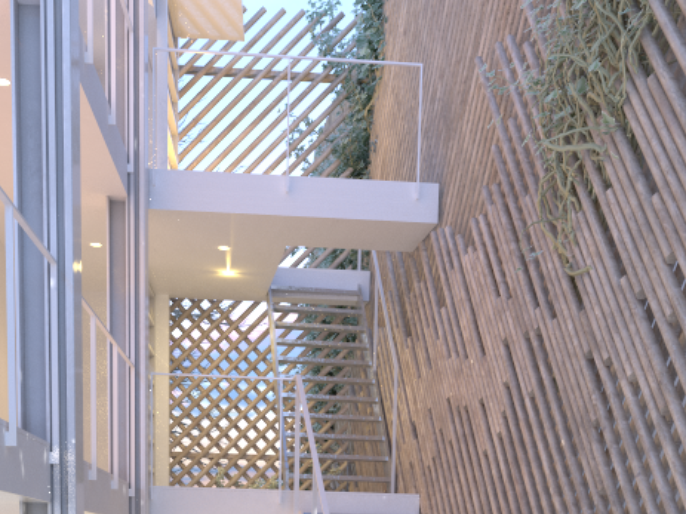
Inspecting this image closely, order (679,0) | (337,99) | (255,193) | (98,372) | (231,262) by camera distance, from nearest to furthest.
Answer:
(679,0) < (255,193) < (231,262) < (98,372) < (337,99)

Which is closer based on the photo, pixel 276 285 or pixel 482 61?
pixel 482 61

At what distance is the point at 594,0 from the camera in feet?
11.6

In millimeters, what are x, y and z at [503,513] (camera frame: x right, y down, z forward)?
(556, 836, 4250)

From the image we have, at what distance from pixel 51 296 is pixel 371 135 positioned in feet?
14.3

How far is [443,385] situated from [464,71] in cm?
125

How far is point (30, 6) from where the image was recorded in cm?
386

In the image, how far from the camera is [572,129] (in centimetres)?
393

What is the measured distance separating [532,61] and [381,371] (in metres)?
2.58

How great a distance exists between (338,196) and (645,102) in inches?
99.0

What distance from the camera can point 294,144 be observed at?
7849 mm

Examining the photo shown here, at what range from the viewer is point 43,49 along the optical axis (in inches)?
148

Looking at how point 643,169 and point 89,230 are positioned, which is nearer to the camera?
point 643,169

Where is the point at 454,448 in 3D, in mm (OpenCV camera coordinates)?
(445, 723, 5011)

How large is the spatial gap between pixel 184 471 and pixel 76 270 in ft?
12.8

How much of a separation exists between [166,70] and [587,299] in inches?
149

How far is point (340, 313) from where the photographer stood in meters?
7.27

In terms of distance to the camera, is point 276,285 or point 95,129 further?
point 276,285

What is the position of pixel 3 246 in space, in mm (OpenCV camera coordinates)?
(-1646, -24, 6458)

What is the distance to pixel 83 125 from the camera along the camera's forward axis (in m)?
4.78

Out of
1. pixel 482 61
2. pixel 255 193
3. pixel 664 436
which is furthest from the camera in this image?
pixel 255 193

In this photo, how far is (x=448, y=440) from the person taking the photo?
515 centimetres

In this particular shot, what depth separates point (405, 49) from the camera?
22.8ft
